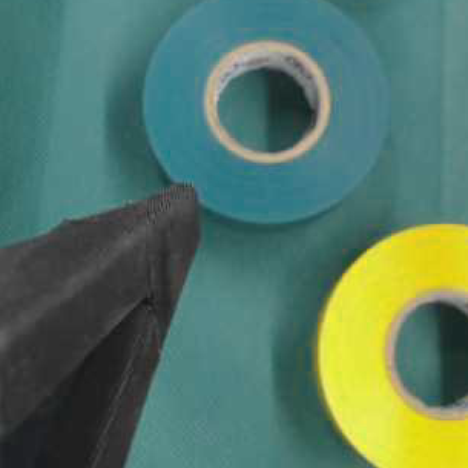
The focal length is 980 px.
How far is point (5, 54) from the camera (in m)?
0.296
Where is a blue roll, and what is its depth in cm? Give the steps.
Location: (252, 28)
Edge pixels: (145, 105), (387, 105)
Size in the image = 387 - 145 = 242 px
Real size ≈ 7.1 cm
Distance from the camera = focal length * real size / size in the image = 980 * 7.1 / 242 = 28.8 cm
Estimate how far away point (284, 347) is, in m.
0.289
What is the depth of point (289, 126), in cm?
30.3
